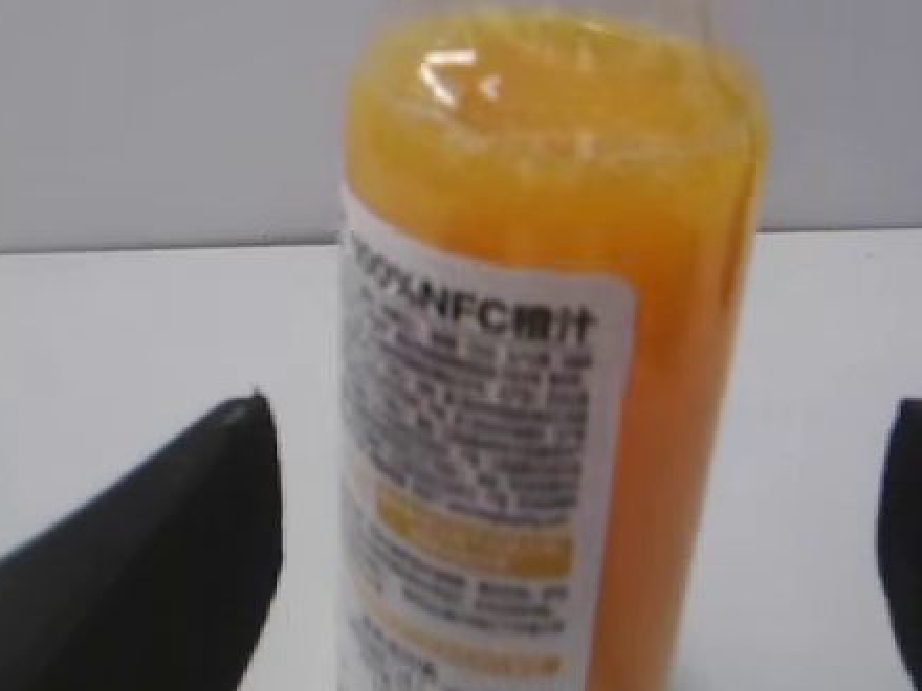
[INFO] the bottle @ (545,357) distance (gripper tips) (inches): 0.8
